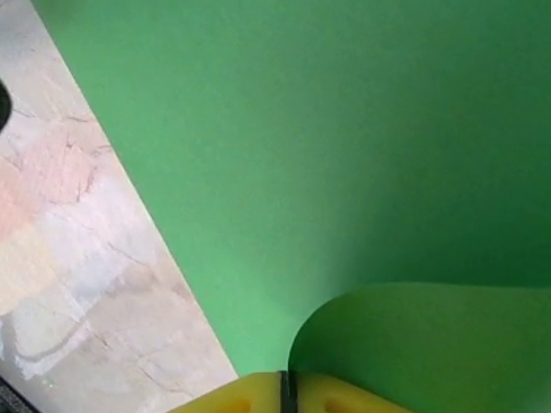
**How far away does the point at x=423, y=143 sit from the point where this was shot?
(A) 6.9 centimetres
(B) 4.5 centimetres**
(A) 6.9 centimetres

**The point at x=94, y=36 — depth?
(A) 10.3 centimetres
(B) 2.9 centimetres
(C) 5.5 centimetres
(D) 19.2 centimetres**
(A) 10.3 centimetres

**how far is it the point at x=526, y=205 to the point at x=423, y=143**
1.3 centimetres

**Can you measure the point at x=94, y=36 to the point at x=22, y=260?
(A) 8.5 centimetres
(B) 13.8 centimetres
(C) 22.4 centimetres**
(B) 13.8 centimetres

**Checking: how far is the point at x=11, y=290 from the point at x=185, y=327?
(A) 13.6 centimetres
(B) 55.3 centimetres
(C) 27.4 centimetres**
(A) 13.6 centimetres

